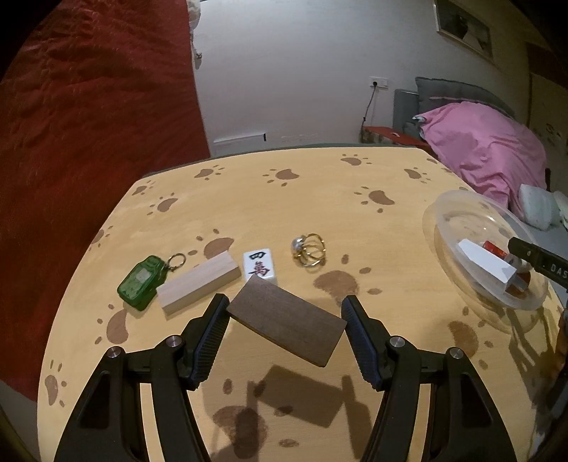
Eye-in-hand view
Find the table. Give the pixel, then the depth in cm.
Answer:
(320, 199), 31.3 centimeters
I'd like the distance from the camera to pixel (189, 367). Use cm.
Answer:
6.2 centimeters
